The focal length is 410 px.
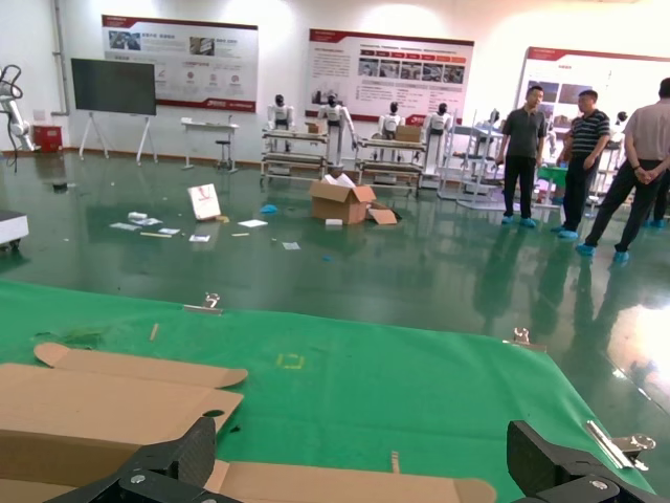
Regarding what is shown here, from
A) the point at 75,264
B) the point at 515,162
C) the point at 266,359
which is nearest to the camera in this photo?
the point at 266,359

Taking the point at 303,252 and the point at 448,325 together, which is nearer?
the point at 448,325

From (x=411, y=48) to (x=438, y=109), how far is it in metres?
0.924

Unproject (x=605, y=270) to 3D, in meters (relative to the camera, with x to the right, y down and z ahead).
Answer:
(2.263, 0.139, 3.427)

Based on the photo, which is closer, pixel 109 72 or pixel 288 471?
pixel 288 471

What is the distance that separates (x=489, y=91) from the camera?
19.021 ft

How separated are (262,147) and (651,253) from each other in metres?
5.182

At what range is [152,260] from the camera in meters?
3.058

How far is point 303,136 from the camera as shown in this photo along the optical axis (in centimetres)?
588.9

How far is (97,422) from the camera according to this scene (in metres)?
0.419

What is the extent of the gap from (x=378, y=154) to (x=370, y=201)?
1.752 metres

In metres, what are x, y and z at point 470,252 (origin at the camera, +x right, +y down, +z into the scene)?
(1.203, -0.021, 3.701)

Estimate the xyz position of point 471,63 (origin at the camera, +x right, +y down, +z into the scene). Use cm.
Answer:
(189.0, -268.5, 572.9)

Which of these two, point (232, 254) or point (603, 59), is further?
point (603, 59)

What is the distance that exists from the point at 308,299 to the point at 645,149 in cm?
296.4

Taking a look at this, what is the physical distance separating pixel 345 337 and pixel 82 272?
2645mm

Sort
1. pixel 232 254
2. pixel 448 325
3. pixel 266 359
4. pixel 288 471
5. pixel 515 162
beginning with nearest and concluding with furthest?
1. pixel 288 471
2. pixel 266 359
3. pixel 448 325
4. pixel 232 254
5. pixel 515 162

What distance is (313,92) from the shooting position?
6144mm

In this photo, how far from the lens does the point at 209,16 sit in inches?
231.86

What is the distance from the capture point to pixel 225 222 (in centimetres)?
411.7

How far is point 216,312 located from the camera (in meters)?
0.755

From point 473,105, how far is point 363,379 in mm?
6091

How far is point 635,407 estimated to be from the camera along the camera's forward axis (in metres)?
1.710
